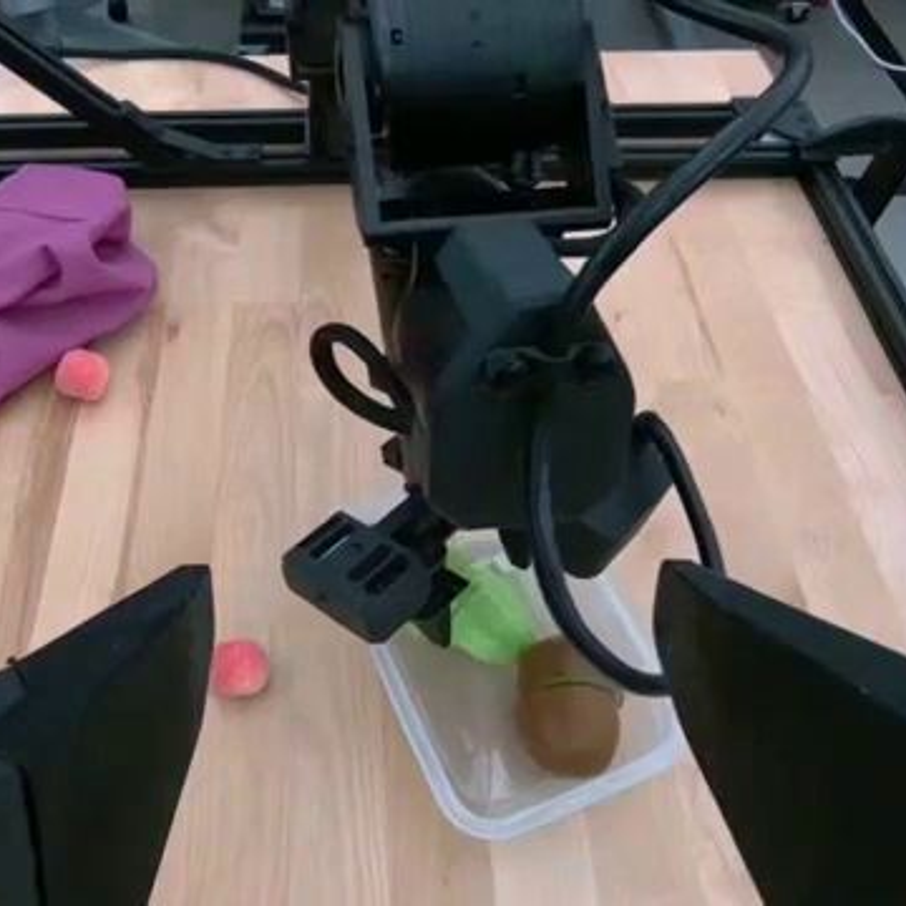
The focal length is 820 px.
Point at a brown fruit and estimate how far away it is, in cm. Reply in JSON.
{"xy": [564, 715], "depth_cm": 37.2}
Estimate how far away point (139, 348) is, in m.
0.551
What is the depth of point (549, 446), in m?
0.225
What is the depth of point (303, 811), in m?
0.387
